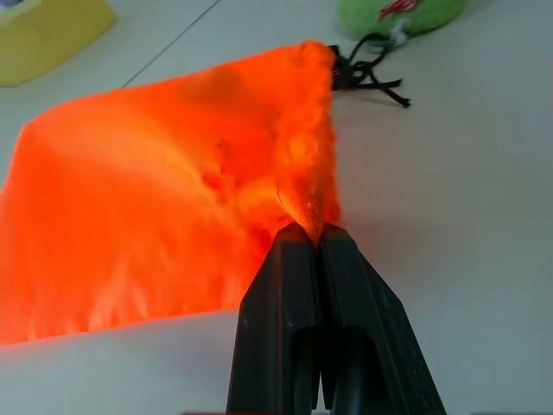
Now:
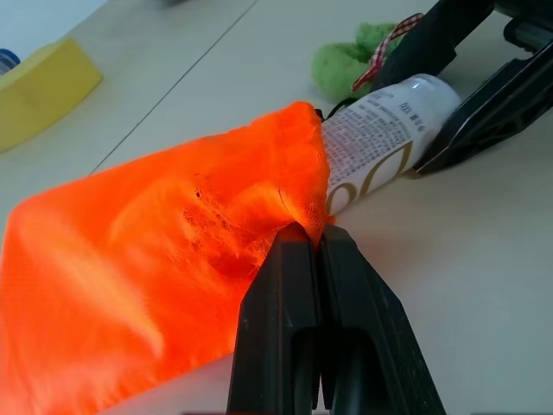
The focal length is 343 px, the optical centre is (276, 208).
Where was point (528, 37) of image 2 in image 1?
out of view
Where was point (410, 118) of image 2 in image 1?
moved
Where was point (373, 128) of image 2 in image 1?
moved
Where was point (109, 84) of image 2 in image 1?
[121, 21]
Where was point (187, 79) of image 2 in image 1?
[203, 16]
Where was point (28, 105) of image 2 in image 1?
[37, 35]
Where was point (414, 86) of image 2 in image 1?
moved
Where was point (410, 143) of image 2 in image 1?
moved
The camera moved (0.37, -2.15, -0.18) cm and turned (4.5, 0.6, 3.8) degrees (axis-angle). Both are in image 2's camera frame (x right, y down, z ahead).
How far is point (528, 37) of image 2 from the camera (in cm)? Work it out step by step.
Match in image 1: out of view, so can't triangulate
Depth ≈ 15.4 cm
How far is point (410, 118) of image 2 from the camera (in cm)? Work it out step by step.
Match in image 1: it moved, so can't triangulate
Depth ≈ 14.8 cm
